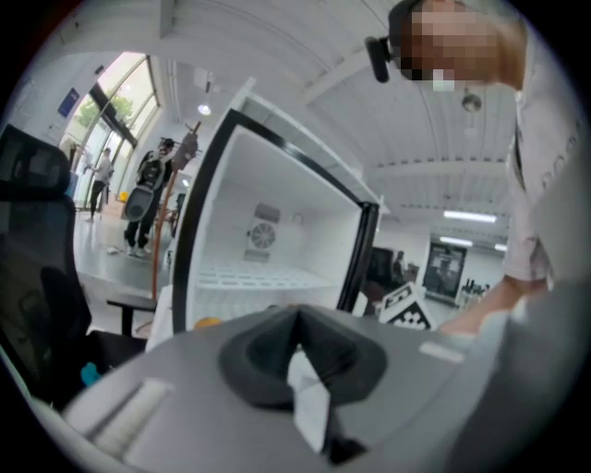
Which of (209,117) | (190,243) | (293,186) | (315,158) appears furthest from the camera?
(209,117)

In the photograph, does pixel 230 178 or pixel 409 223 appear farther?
pixel 409 223

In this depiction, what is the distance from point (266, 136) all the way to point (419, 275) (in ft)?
18.46

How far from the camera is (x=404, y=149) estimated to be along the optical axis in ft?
5.58

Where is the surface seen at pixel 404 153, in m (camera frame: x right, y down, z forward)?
(1.806, -1.387, 1.792)

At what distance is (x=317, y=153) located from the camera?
3.510 feet

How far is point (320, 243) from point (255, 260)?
0.23 m

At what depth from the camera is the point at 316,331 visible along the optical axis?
0.08m

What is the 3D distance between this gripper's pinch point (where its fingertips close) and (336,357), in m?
0.05

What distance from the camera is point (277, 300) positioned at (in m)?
0.51

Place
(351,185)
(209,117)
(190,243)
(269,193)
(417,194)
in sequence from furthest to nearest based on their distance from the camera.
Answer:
(417,194) > (209,117) > (351,185) > (269,193) > (190,243)

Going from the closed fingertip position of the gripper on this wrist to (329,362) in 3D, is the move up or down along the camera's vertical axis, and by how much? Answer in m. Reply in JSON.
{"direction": "down", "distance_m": 0.026}

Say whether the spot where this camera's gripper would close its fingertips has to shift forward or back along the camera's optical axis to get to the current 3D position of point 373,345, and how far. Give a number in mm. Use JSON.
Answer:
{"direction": "back", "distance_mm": 64}

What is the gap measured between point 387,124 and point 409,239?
14.019 feet

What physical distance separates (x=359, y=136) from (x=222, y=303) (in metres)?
2.61

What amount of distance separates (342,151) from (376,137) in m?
0.59

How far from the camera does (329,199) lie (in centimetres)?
36.5

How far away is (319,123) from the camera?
154.7cm

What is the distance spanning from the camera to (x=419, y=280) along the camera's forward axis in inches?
143.56

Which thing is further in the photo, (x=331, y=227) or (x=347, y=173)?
(x=347, y=173)

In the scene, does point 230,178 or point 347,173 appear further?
point 347,173

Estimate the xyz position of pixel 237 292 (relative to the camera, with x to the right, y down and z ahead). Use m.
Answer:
(-0.188, 0.181, 0.409)

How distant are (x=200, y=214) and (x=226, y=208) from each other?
0.22 m

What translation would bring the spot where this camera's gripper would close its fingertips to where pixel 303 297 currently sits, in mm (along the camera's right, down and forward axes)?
(16, 164, 363)

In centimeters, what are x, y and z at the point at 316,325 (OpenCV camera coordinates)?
(1.3, 6.0, 8.4)

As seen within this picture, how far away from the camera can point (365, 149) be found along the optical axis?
206.4 centimetres

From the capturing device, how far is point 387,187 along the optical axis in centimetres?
289.2
